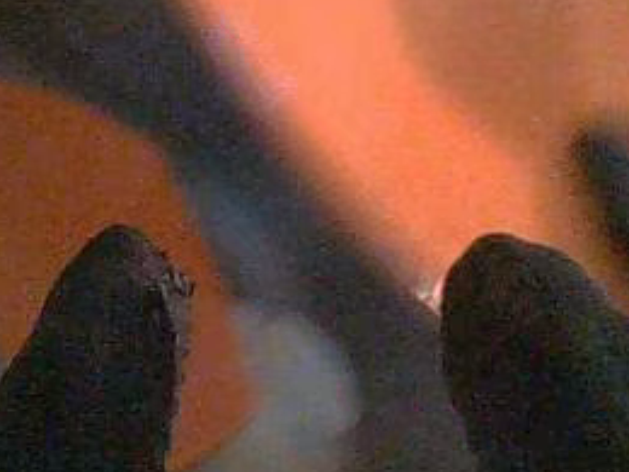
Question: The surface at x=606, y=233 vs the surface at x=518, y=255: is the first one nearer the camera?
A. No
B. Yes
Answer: A

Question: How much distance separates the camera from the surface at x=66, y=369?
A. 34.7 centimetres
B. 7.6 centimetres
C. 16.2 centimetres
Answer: B

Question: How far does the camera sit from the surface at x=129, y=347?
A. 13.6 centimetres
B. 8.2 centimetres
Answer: B

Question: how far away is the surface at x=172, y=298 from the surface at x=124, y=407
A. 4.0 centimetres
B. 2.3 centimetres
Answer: B

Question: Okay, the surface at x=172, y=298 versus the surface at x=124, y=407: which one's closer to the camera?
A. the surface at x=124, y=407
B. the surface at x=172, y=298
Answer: A

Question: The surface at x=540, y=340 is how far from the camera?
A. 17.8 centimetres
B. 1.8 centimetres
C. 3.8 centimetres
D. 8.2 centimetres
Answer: D

